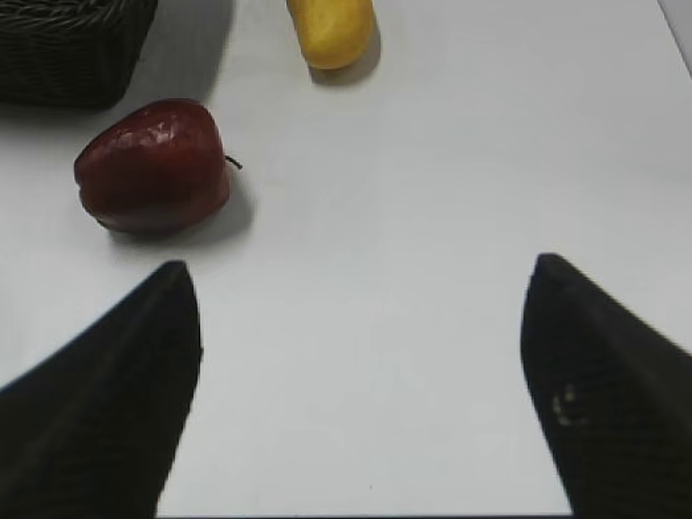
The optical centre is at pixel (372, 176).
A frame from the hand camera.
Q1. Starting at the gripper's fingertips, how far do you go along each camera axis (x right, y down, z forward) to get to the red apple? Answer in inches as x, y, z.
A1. [-4.4, -1.2, 8.4]

